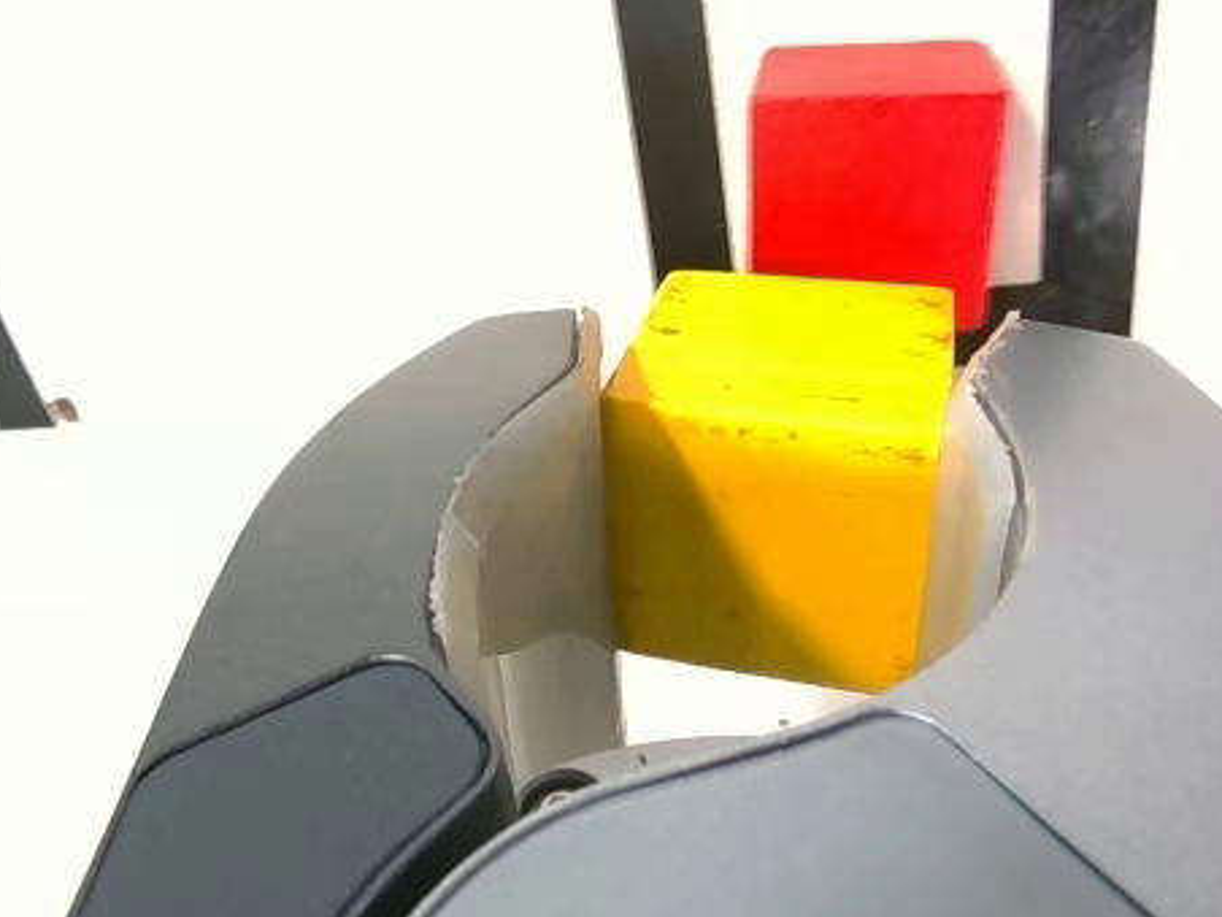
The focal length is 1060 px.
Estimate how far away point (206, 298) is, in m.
0.255
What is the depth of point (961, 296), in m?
0.175
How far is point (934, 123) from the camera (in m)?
0.162
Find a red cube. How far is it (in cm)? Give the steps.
Position in the image: (871, 136)
Opposite edges: (753, 161), (998, 188)
Size in the image = sqrt((998 - 753)**2 + (188 - 161)**2) = 246 px
True size ~ 3.8 cm
Depth = focal length * true size / size in the image = 1060 * 3.8 / 246 = 16.4 cm
